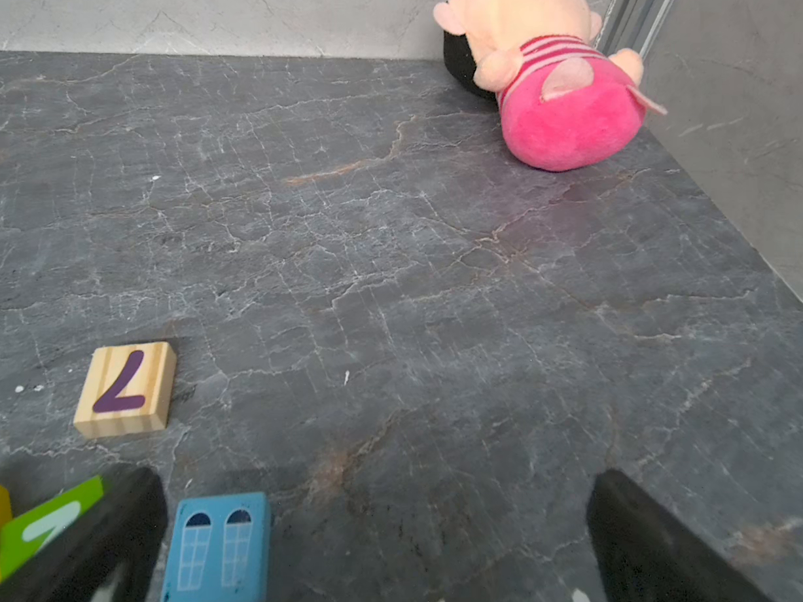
1. If you stood beside the camera facing the same way as the lens, which side is the blue block @ (218, 556) on, right or left?
(a) right (b) left
b
2. Sorting the blue block @ (218, 556) and the green block @ (25, 534) by pixel x in ascending order, which comes first, the green block @ (25, 534) or the blue block @ (218, 556)?
(a) the green block (b) the blue block
a
3. For someone behind the camera facing the same way, is the green block @ (25, 534) on their right-hand side?
(a) no (b) yes
a
